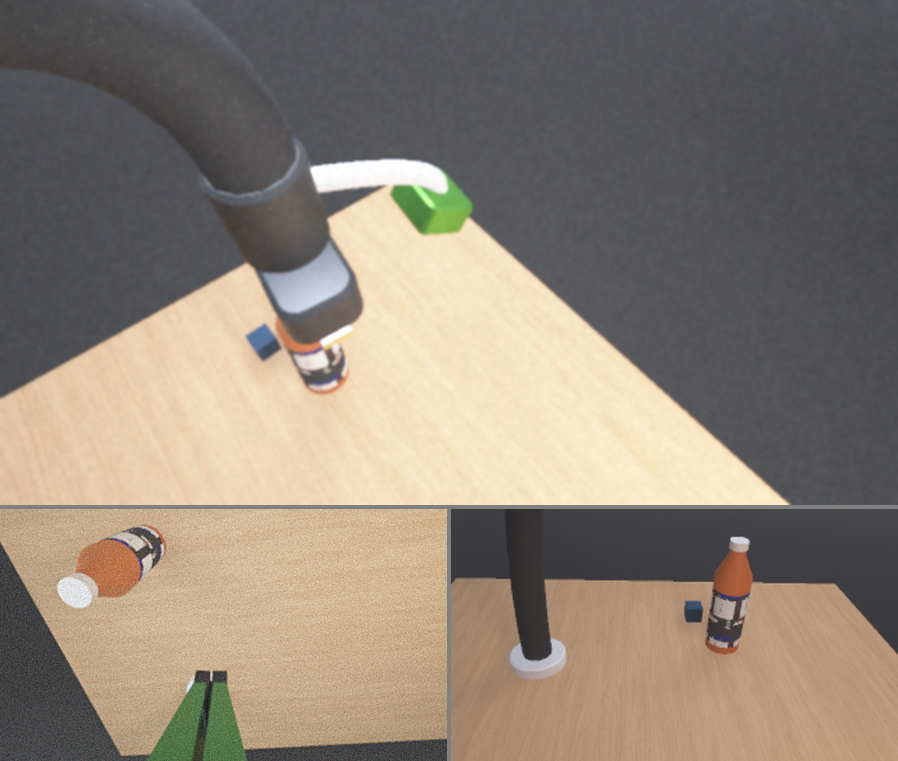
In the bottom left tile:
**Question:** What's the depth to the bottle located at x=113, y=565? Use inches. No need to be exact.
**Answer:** 10

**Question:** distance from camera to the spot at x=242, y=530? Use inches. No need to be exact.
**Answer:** 15

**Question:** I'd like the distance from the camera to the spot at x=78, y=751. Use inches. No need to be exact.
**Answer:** 81

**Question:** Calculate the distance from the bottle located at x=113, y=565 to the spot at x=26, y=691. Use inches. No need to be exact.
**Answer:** 76

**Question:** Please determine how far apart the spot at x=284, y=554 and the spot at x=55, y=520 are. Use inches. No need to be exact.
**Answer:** 15

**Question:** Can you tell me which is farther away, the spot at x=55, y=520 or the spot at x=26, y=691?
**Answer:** spot at x=26, y=691

